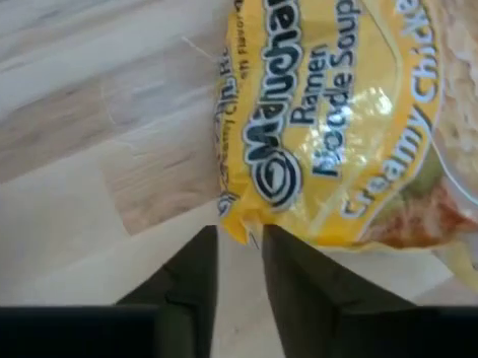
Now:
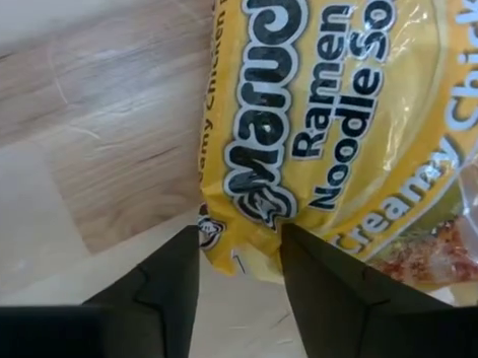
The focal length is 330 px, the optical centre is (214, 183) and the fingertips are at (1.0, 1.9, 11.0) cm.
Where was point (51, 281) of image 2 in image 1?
[98, 257]
